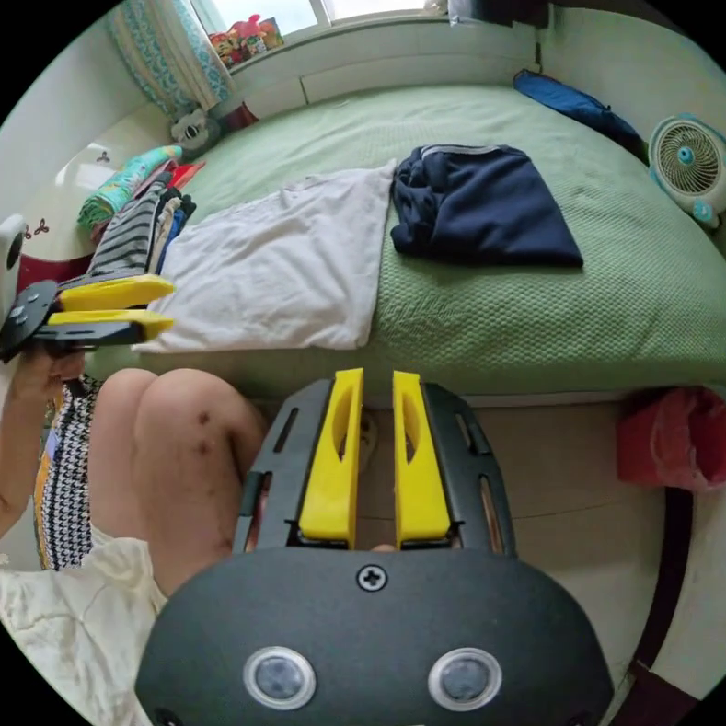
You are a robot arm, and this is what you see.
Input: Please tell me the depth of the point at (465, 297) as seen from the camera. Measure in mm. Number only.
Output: 270
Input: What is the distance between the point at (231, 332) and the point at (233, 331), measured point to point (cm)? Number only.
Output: 0.4
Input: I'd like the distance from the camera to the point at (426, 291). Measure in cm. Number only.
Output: 27.9
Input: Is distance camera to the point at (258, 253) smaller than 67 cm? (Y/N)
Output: Y
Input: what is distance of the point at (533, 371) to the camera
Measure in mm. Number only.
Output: 256
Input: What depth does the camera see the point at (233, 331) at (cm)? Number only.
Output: 34.1
